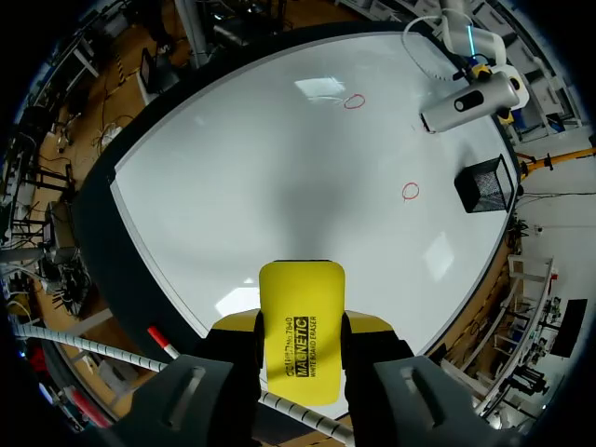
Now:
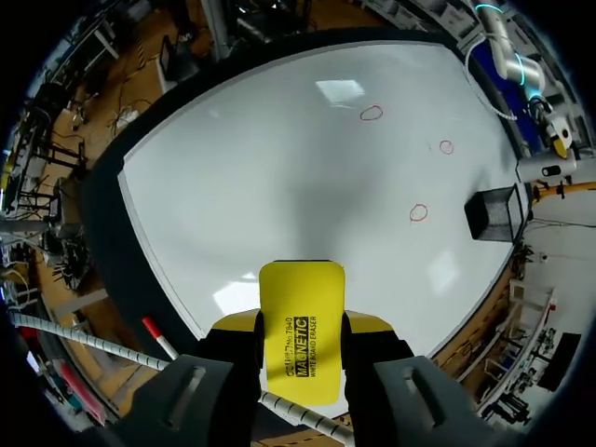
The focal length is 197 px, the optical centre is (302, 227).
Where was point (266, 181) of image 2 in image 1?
[257, 179]
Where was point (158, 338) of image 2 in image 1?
[166, 347]
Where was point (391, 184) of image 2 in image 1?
[379, 169]
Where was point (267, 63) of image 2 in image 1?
[246, 66]
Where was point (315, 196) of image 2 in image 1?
[306, 188]
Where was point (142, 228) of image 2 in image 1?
[139, 241]
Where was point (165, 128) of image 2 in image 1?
[152, 140]
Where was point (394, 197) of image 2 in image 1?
[383, 181]
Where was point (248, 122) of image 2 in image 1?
[233, 124]
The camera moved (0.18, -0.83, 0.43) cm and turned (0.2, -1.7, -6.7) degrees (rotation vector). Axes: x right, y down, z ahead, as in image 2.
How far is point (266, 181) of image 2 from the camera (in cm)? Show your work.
In image 1: (257, 179)
Lens distortion: small
Without the rotation = (257, 179) rotated by (-0.2, 1.7, 6.7) degrees = (269, 175)
Disparity in y = 175 − 181 = -6 px, too small to triangulate
Depth ≈ 22.7 cm
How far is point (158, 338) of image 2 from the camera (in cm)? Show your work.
In image 1: (166, 347)
Lens distortion: too large to triangulate
Depth ≈ 20.6 cm
